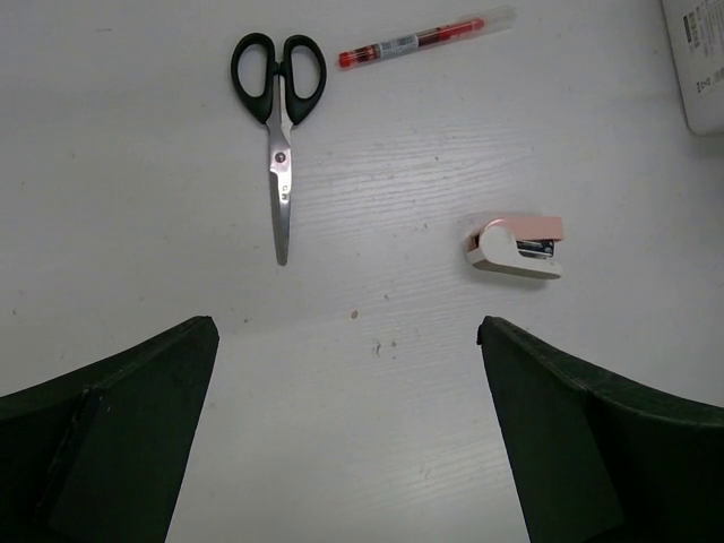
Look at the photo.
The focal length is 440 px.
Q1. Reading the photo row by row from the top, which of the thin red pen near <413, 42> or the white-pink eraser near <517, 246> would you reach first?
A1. the thin red pen

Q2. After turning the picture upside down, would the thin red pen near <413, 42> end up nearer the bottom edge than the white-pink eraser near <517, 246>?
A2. yes

